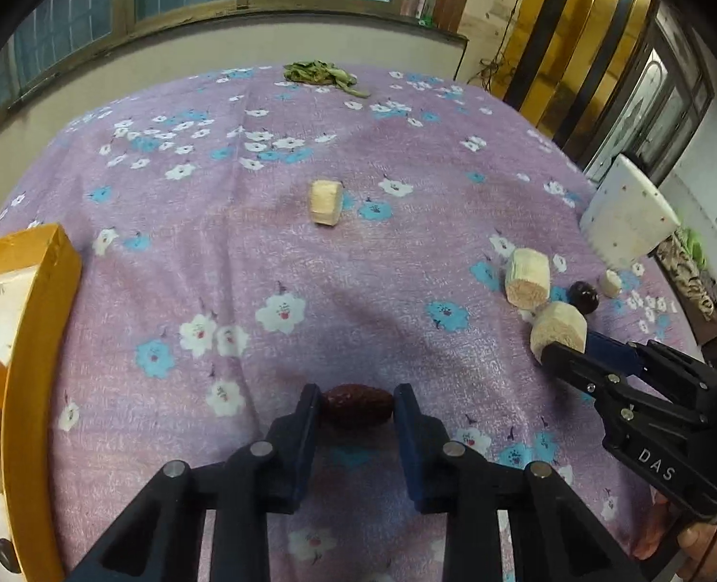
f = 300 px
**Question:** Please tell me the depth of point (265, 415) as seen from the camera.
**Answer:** approximately 116mm

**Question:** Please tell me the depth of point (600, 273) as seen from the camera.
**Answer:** approximately 223mm

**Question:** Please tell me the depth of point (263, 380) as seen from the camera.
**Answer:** approximately 125mm

